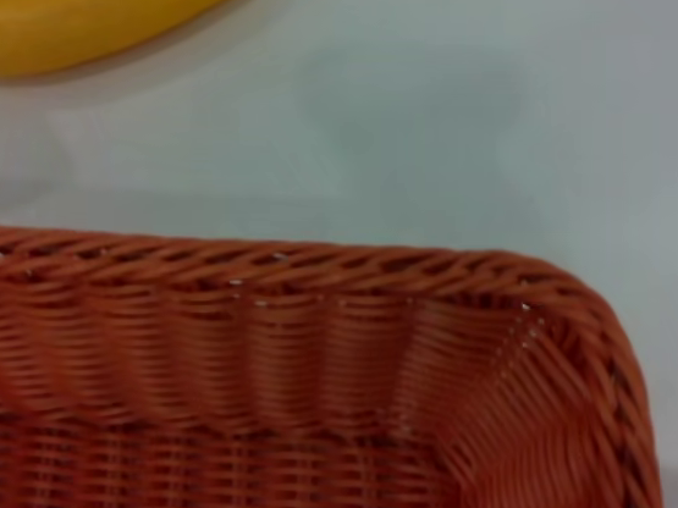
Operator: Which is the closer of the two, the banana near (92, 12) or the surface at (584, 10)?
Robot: The banana near (92, 12) is in front.
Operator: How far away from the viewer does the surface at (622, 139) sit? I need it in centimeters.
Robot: That's 30.6 cm.
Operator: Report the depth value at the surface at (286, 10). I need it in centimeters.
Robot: I'd estimate 33.0 cm.
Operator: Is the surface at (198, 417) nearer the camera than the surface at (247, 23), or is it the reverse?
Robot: Looks like the surface at (198, 417).
